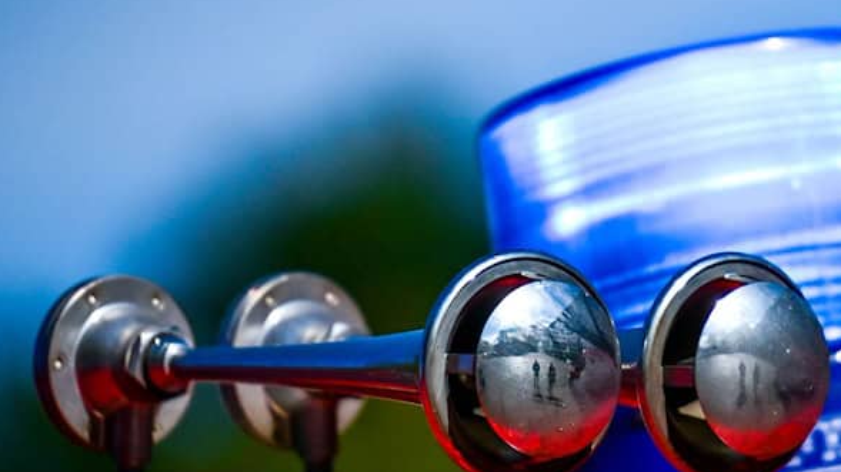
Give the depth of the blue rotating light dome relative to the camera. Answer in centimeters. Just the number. 129.5
